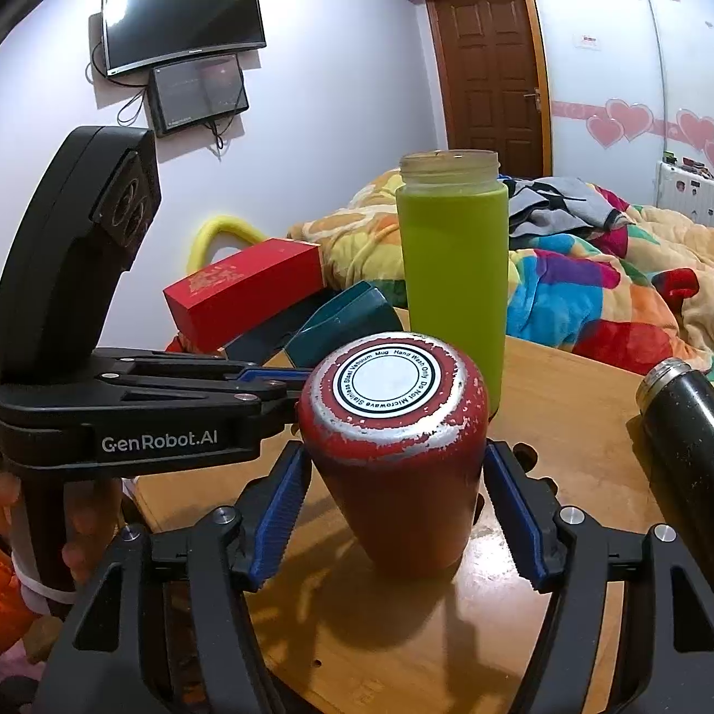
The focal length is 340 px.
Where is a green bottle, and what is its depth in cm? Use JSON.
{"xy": [451, 199], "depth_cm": 14.6}
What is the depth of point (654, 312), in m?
0.398
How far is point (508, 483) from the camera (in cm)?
9.1
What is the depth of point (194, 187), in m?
1.019
